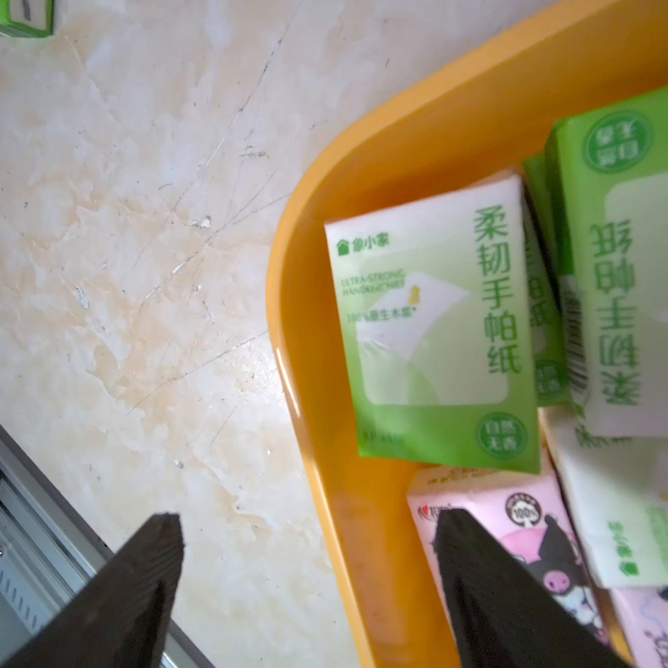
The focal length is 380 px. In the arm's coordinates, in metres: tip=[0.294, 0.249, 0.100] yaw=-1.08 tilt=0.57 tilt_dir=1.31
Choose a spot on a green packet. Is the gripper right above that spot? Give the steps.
Green packet: at (437, 341)
Going straight down, the gripper lands at: (347, 484)
Error right in the picture ≈ 0.028 m
Error up in the picture ≈ 0.048 m
Picture right, in the arm's axes = (cos(yaw), sin(yaw)) = (cos(-1.08), sin(-1.08)) = (0.471, -0.882)
Picture up, in the arm's axes = (-sin(yaw), cos(yaw)) = (0.882, 0.471)
Move = error right × picture right + error up × picture up = 0.028 × (0.471, -0.882) + 0.048 × (0.882, 0.471) = (0.056, -0.002) m
Target = tip + move = (0.294, 0.249) + (0.056, -0.002) = (0.350, 0.247) m
Distance to move = √(0.056² + (-0.002)²) = 0.056 m
Lined up (within 0.02 m)? 0.056 ≥ 0.02, so no
